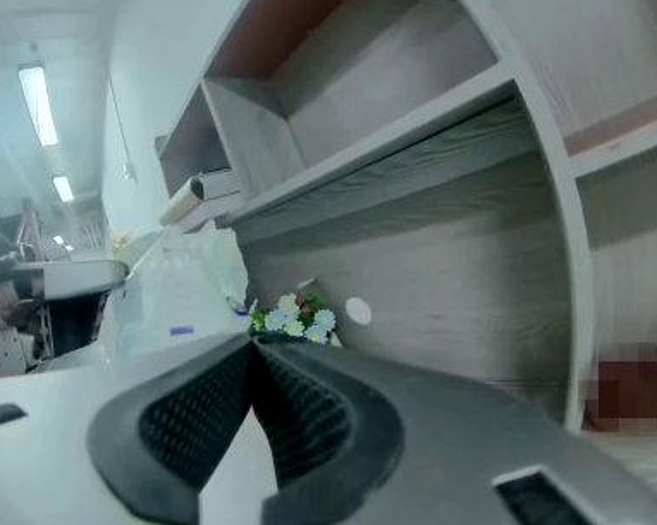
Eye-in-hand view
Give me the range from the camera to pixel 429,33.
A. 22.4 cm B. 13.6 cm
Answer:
A.
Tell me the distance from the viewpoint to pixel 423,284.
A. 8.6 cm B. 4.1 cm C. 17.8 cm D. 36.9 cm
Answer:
D.
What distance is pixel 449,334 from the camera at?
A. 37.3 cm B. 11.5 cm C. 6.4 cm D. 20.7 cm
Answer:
A.
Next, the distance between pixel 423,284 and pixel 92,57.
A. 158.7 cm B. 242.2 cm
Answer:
B.
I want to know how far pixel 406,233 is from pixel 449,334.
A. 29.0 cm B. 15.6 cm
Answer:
B.
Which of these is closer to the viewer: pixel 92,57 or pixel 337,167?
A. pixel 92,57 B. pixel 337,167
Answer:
B.
